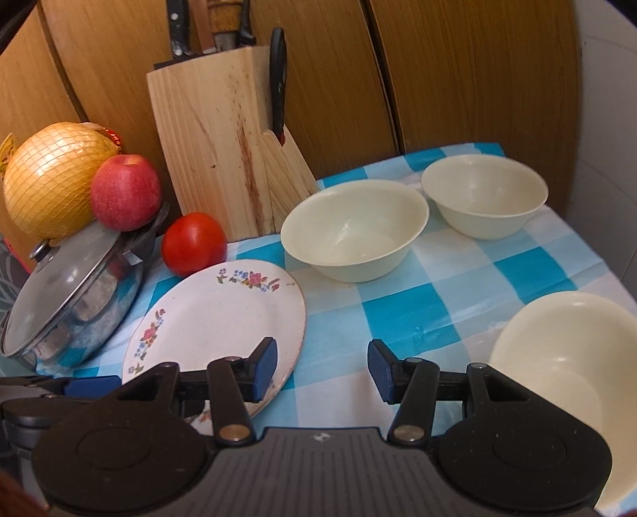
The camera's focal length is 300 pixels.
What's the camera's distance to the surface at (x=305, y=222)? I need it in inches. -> Estimated at 10.0 in.
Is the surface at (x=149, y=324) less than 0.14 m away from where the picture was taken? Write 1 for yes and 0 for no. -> 0
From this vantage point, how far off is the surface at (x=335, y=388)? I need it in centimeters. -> Depth: 17.6 cm.
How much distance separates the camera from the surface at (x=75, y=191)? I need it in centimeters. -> I'd say 22.7 cm.
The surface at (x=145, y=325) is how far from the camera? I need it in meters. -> That's 0.246 m.
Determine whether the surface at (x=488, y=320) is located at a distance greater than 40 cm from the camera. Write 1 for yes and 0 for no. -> 0
